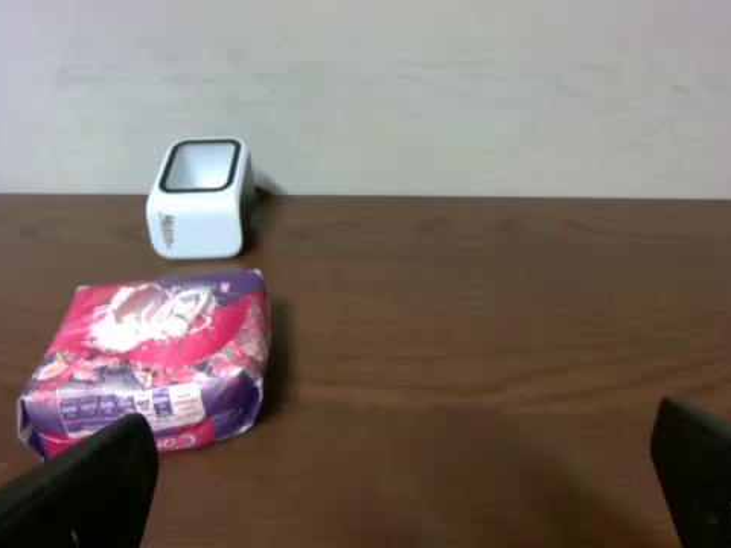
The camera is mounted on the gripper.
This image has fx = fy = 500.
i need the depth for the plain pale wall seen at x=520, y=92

52.8 centimeters from the camera.

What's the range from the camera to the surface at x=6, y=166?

Roughly 63.7 centimeters.

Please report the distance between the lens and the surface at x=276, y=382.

Roughly 34.3 centimeters.

